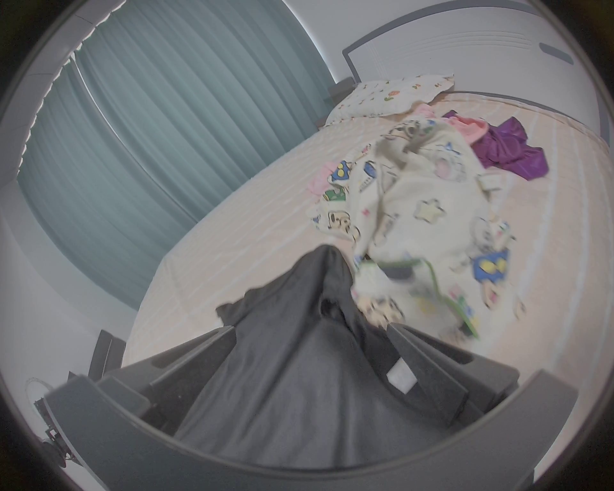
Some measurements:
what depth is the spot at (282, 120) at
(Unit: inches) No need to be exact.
Its depth is about 45 in.
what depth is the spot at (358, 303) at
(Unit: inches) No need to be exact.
Its depth is about 5 in.
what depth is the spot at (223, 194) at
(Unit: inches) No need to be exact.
Its depth is about 51 in.
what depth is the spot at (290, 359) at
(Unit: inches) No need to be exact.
Its depth is about 6 in.
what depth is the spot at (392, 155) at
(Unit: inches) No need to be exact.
Its depth is about 6 in.
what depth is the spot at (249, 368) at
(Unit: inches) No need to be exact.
Its depth is about 7 in.
